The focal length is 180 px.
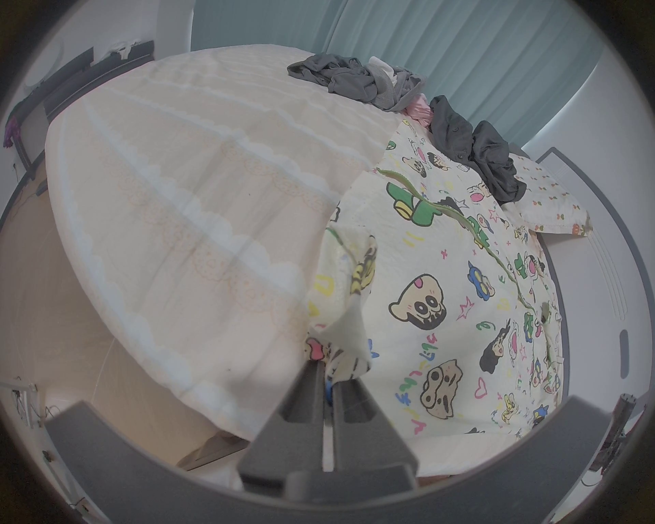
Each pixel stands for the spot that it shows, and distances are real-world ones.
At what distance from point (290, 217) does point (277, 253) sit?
29 millimetres

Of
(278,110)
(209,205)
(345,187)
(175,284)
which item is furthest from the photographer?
(278,110)

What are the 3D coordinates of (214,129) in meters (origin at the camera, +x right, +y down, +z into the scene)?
(-0.112, -0.132, 0.131)

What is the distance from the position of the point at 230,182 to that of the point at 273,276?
7.8 cm

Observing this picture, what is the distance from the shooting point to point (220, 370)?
0.073 meters

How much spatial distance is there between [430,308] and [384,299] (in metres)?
0.040

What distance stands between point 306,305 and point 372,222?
70 millimetres

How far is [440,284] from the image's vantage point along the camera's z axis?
0.411ft

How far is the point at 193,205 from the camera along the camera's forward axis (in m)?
0.097

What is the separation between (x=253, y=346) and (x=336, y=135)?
22.8 cm

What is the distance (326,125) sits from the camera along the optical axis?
0.192 metres

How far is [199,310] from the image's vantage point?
79 millimetres

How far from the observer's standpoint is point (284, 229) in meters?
0.112

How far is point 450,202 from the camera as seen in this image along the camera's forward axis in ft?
0.629

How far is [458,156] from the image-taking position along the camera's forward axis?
28.6 cm

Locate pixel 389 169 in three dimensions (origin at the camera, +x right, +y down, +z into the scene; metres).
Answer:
(0.068, -0.101, 0.173)

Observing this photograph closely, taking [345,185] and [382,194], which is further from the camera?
[345,185]

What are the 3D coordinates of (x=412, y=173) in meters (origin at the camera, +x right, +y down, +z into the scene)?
(0.101, -0.104, 0.183)

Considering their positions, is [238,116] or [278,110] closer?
[238,116]

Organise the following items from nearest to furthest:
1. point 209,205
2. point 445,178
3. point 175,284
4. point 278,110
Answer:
point 175,284
point 209,205
point 278,110
point 445,178

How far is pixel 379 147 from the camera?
20.6 centimetres

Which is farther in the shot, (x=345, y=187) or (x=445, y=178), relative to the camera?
(x=445, y=178)

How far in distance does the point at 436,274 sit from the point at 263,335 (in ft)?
0.426
